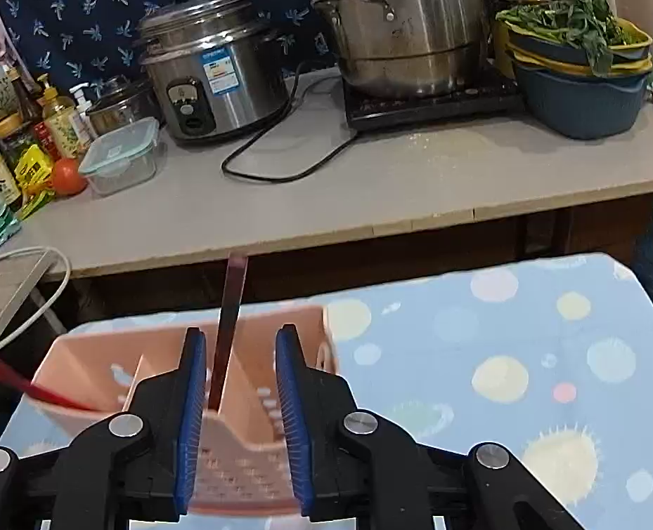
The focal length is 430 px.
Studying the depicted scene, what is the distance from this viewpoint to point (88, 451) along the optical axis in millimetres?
63

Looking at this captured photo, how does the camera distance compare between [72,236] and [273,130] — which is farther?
[273,130]

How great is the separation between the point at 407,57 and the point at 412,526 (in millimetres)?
607

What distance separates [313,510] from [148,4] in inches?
41.77

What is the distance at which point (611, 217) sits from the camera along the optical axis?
1.968 feet

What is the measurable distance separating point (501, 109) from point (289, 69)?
1.853ft

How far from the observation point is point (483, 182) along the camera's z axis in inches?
19.35

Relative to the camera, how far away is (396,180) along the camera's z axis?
1.748 feet

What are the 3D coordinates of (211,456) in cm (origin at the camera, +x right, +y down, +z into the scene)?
(-6.0, 10.8, 22.1)

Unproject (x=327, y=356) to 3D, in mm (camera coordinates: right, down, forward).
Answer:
(1, 52, 243)

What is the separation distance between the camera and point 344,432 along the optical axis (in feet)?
0.257

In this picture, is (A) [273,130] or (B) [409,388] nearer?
(B) [409,388]

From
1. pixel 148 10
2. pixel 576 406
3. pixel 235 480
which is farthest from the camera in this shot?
pixel 148 10

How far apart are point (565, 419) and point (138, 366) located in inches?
12.38

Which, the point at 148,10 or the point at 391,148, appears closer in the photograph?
the point at 391,148

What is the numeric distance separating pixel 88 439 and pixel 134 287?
58.4 cm

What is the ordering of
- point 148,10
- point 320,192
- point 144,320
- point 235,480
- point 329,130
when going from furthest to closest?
point 148,10, point 329,130, point 320,192, point 144,320, point 235,480

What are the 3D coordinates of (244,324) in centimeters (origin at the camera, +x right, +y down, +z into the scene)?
(-4.5, 3.4, 24.1)

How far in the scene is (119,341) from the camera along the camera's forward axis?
0.836ft

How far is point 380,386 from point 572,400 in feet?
0.532

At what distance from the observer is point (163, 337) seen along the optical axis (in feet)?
0.822

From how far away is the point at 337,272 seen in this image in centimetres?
61.5

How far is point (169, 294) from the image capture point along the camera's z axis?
1.992ft
